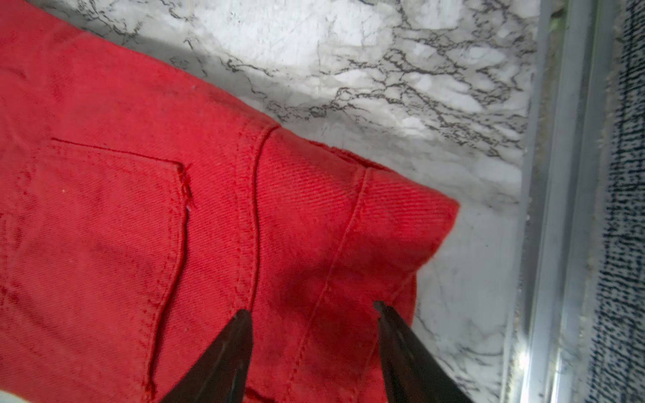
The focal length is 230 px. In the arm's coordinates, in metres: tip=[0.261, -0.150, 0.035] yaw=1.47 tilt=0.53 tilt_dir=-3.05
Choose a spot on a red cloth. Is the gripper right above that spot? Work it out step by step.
Red cloth: at (305, 234)
Going straight down, the gripper lands at: (316, 323)
Offset right in the picture ≈ -0.005 m
Offset up in the picture ≈ 0.036 m
Picture right, in the arm's axes = (cos(yaw), sin(yaw)) = (cos(1.47), sin(1.47)) = (0.101, 0.995)
Picture up, in the arm's axes = (-sin(yaw), cos(yaw)) = (-0.995, 0.101)
Move = offset right × picture right + offset up × picture up = -0.005 × (0.101, 0.995) + 0.036 × (-0.995, 0.101) = (-0.036, -0.001) m
Target = tip + move = (0.261, -0.150) + (-0.036, -0.001) = (0.225, -0.151) m
Length of the move = √((-0.036)² + (-0.001)²) = 0.036 m
Lined up (within 0.02 m)? 0.036 ≥ 0.02, so no
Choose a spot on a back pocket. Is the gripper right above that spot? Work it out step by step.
Back pocket: at (95, 224)
Going straight down, the gripper lands at: (316, 323)
Offset right in the picture ≈ -0.123 m
Offset up in the picture ≈ 0.037 m
Picture right, in the arm's axes = (cos(yaw), sin(yaw)) = (cos(1.47), sin(1.47)) = (0.101, 0.995)
Picture up, in the arm's axes = (-sin(yaw), cos(yaw)) = (-0.995, 0.101)
Move = offset right × picture right + offset up × picture up = -0.123 × (0.101, 0.995) + 0.037 × (-0.995, 0.101) = (-0.049, -0.119) m
Target = tip + move = (0.261, -0.150) + (-0.049, -0.119) = (0.212, -0.269) m
Length of the move = √((-0.049)² + (-0.119)²) = 0.129 m
Lined up (within 0.02 m)? 0.129 ≥ 0.02, so no
